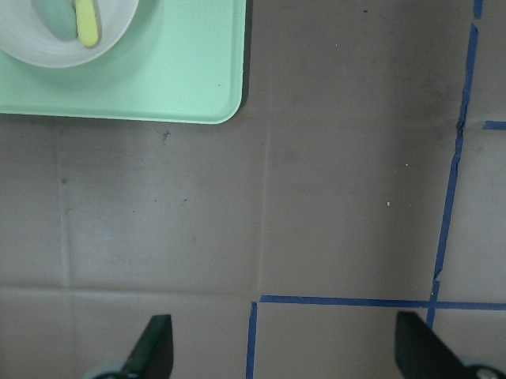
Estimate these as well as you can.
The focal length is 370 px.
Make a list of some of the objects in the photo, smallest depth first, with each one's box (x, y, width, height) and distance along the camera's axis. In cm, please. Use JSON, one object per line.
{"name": "yellow-green handled utensil", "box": [75, 0, 24, 47], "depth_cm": 40.0}
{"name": "grey-green oval object", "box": [36, 0, 41, 41], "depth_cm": 40.0}
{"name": "white bowl", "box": [0, 0, 139, 68], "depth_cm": 40.9}
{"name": "light green tray", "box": [0, 0, 246, 124], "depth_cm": 41.7}

